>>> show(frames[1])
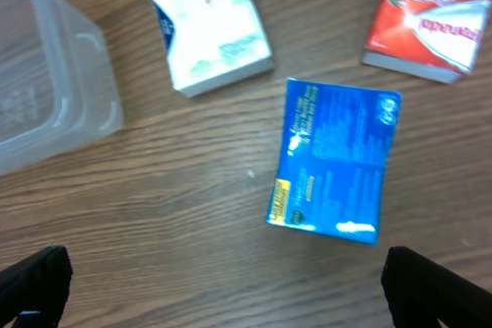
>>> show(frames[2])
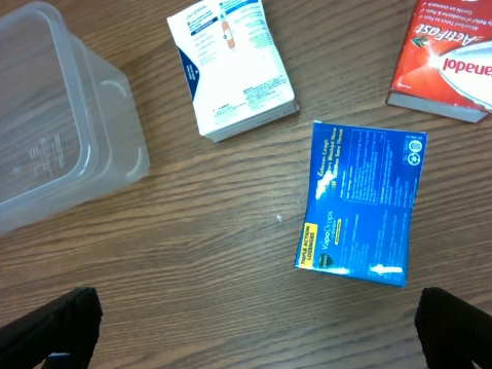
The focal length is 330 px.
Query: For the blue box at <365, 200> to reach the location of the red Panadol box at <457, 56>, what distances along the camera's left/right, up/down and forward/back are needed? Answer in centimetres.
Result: right 6.4cm, up 10.2cm, back 0.5cm
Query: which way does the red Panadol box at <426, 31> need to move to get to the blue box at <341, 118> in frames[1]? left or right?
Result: left
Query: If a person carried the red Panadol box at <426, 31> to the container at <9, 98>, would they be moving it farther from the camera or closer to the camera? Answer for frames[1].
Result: farther
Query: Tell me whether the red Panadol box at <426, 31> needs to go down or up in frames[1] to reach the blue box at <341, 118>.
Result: down
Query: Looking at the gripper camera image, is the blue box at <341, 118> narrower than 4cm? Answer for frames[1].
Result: no
